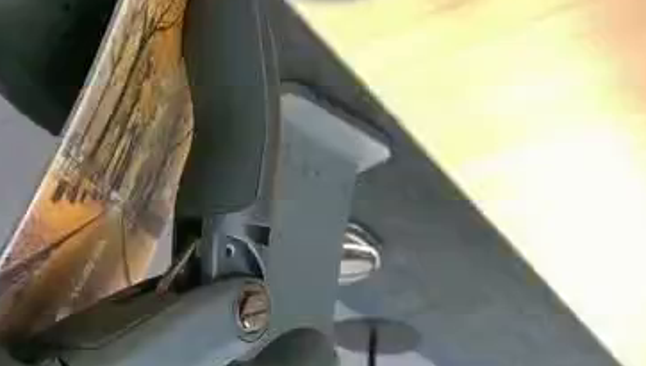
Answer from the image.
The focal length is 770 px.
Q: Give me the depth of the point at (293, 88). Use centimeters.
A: Roughly 140.7 cm.
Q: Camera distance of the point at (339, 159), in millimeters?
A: Roughly 1546 mm.
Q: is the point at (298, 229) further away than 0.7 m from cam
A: yes
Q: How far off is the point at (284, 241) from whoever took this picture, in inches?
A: Close to 54.3 in.
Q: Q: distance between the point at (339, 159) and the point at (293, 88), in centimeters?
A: About 20.5 cm, straight-line.
